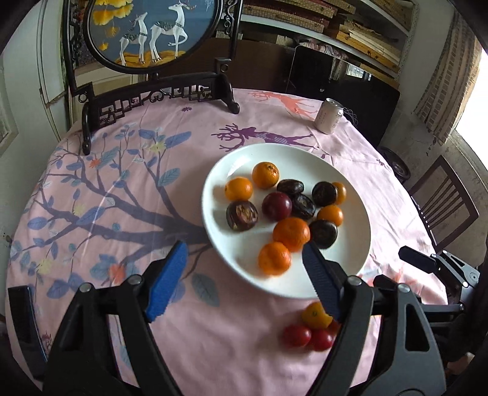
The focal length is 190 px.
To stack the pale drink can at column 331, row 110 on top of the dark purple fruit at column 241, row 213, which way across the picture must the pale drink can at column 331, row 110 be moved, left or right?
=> left
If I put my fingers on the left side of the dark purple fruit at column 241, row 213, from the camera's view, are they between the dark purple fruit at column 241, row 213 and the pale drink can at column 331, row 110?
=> no
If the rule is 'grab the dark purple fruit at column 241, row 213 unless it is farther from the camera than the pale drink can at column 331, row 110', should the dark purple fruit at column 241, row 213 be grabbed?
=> yes
